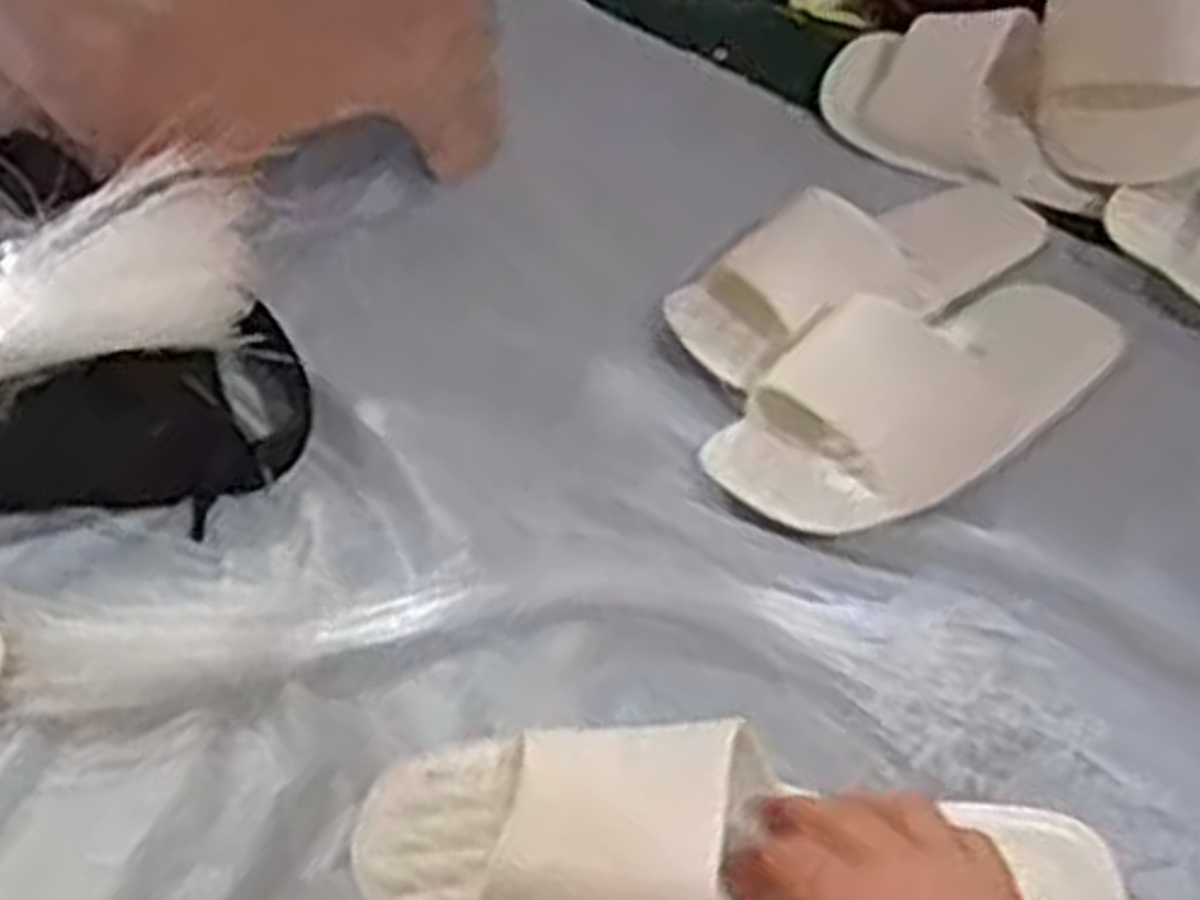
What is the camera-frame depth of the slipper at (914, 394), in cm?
79.2
